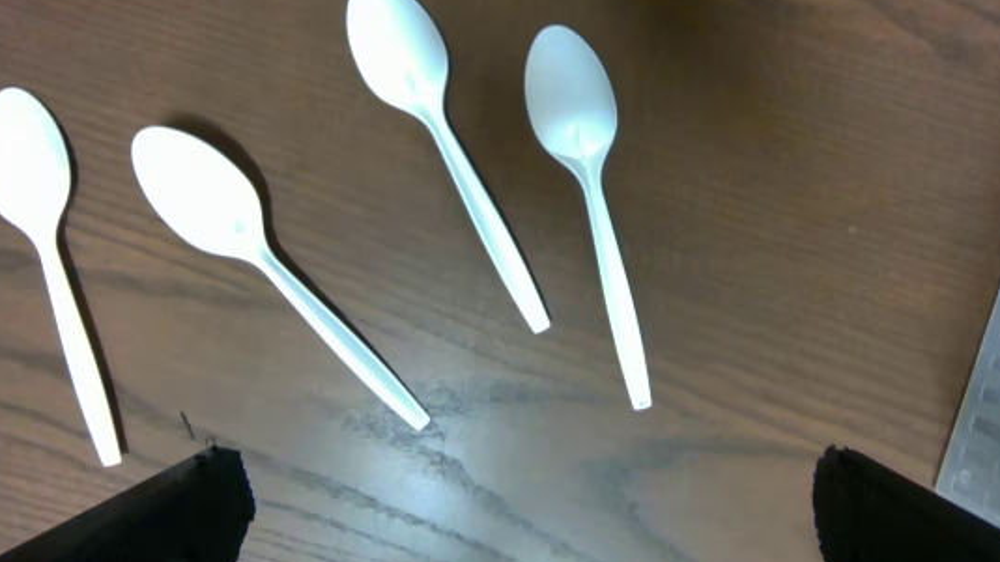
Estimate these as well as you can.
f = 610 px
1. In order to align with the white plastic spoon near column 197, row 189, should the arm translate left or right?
Left.
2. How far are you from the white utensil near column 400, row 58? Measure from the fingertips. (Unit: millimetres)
209 millimetres.
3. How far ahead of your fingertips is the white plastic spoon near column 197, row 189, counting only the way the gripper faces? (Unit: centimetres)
17.3 centimetres.
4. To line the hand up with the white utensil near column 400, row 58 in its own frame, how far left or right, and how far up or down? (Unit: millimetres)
Left: 52 millimetres, up: 39 millimetres.
